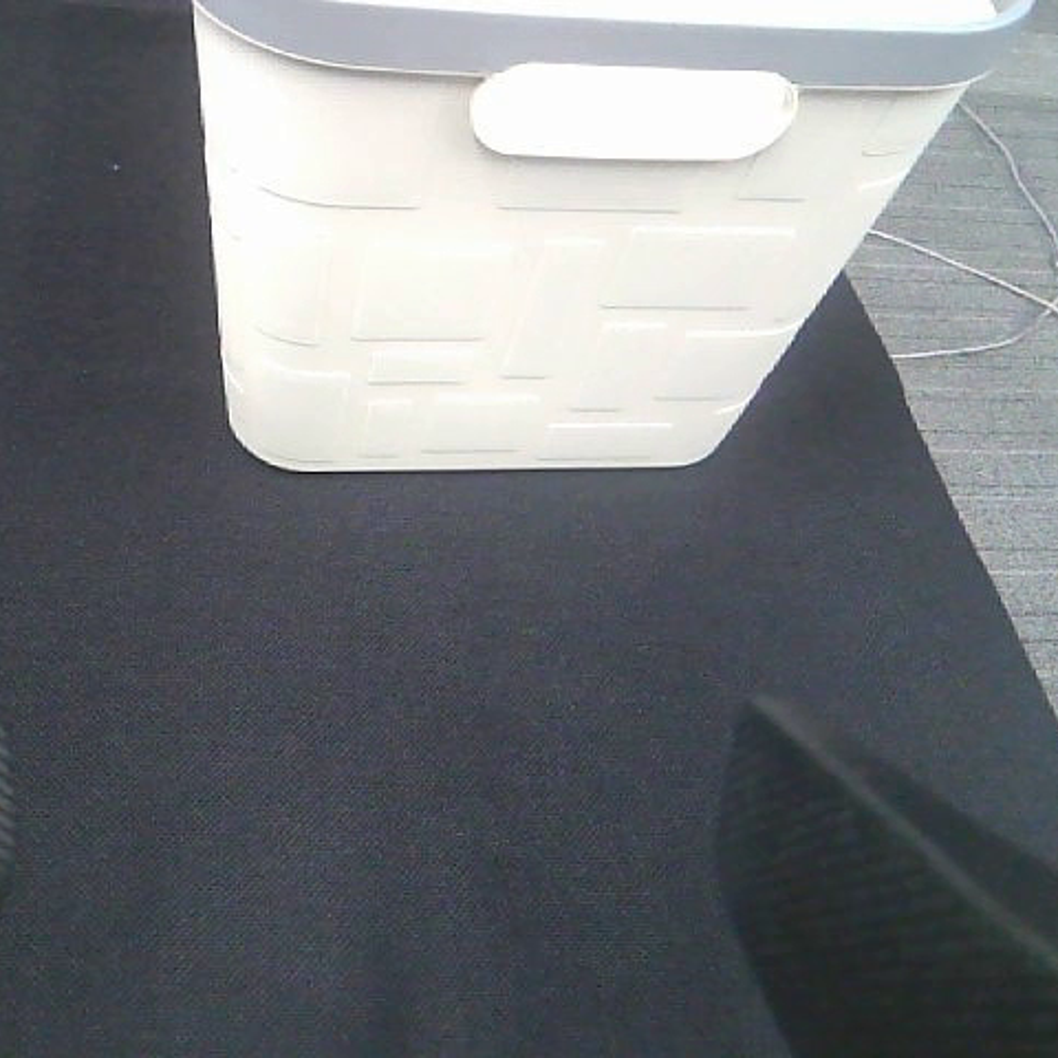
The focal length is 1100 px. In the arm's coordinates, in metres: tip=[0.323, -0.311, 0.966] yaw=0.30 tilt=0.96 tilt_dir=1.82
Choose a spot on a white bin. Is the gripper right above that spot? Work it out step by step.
White bin: at (527, 232)
Where the gripper would land: below the image
Error right in the image ~ 0.062 m
Error up in the image ~ 0.214 m
Image right, in the arm's axes = (cos(yaw), sin(yaw)) = (cos(0.30), sin(0.30)) = (0.955, 0.296)
Image up, in the arm's axes = (-sin(yaw), cos(yaw)) = (-0.296, 0.955)
Move = error right * image right + error up * image up = 0.062 * (0.955, 0.296) + 0.214 * (-0.296, 0.955) = (-0.004, 0.223) m
New position = tip + move = (0.323, -0.311) + (-0.004, 0.223) = (0.319, -0.088) m
Length of the move = sqrt((-0.004)**2 + 0.223**2) = 0.223 m
Lined up (within 0.02 m)? 0.223 >= 0.02, so no
